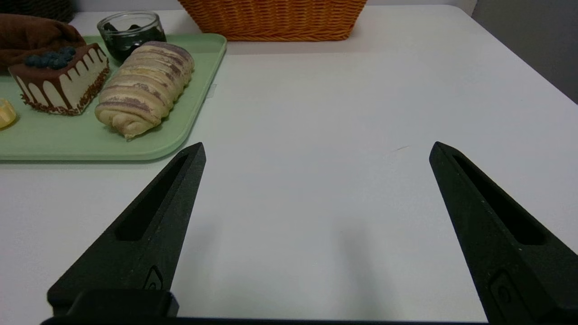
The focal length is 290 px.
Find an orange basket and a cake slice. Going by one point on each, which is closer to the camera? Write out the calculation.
Orange basket: pixel (273, 20), depth: about 41.7 cm
Cake slice: pixel (61, 77), depth: about 29.2 cm
Comparison: 29.2 < 41.7
Closer to the camera: cake slice
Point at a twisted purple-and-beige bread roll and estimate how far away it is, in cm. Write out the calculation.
Position in the image: (143, 89)
Opposite edges: (118, 69), (172, 105)
Size in the image = sqrt((172 - 118)^2 + (105 - 69)^2) = 65 px
Physical size: about 6.5 cm
Distance = focal length * physical size / size in the image = 290 * 6.5 / 65 = 29.0 cm
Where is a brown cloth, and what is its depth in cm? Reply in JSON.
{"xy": [33, 35], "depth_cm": 35.5}
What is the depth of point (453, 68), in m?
0.379
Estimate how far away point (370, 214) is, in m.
0.220
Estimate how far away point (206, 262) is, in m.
0.196
